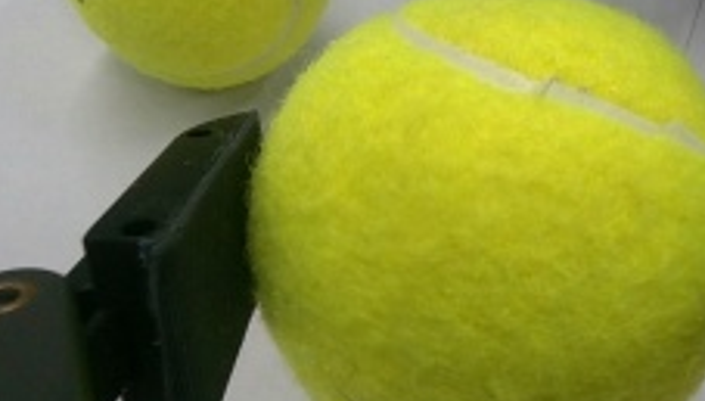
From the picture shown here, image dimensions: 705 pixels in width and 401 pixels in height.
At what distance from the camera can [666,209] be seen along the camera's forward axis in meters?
0.074

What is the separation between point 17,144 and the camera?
188mm

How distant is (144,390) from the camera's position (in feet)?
0.273

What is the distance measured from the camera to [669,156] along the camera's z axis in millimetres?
75

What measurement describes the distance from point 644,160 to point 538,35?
0.020 m

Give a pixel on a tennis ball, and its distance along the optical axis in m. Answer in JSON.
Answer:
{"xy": [504, 231], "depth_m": 0.073}

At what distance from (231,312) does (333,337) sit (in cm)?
1.8

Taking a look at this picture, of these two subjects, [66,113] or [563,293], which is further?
[66,113]

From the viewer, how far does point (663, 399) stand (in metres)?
0.079

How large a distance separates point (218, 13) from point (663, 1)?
0.170 meters

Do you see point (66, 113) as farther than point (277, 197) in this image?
Yes

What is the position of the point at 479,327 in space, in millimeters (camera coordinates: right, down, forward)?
(15, 14, 75)

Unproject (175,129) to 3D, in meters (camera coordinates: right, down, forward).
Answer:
(-0.047, -0.019, 0.193)

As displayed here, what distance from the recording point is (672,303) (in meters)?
0.074

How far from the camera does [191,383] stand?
8.3cm

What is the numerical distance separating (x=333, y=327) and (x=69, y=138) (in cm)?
13.1

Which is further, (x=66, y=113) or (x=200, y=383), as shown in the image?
(x=66, y=113)

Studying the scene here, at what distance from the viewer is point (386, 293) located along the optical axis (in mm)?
79
